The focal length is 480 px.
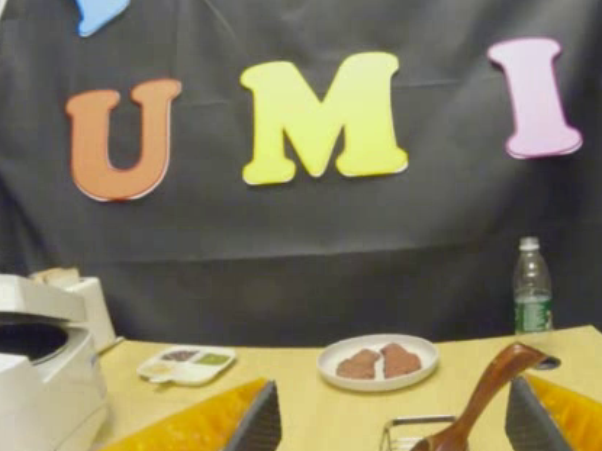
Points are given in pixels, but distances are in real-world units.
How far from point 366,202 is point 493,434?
59.1 cm

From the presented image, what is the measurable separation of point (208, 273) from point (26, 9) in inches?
38.92

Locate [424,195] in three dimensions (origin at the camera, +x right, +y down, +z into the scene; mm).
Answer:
(246, -69, 909)

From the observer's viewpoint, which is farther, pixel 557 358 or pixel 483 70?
pixel 483 70

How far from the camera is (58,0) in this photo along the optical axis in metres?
1.009

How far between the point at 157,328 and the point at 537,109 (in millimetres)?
989

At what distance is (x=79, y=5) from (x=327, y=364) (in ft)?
3.753

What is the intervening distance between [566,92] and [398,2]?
1.409 feet

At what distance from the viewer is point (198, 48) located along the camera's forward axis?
99.0cm

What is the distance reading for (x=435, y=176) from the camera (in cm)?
90.3

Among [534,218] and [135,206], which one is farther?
[135,206]

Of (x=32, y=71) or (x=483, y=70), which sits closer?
(x=483, y=70)

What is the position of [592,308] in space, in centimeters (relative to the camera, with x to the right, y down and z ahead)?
(62.3, 21.6, 85.5)

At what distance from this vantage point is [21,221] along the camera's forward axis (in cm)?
105.1

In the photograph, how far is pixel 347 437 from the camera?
0.515 m

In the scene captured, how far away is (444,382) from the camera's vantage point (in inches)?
24.92

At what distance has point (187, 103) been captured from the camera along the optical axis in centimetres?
99.9

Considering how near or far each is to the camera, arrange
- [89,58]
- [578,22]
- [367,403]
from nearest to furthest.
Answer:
[367,403], [578,22], [89,58]

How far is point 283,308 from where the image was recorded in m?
0.976

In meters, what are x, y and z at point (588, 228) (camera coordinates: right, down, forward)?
(0.593, 0.013, 0.838)

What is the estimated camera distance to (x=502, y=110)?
0.856 meters

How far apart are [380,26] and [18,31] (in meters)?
0.994

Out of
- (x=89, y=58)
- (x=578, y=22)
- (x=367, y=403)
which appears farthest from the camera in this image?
(x=89, y=58)
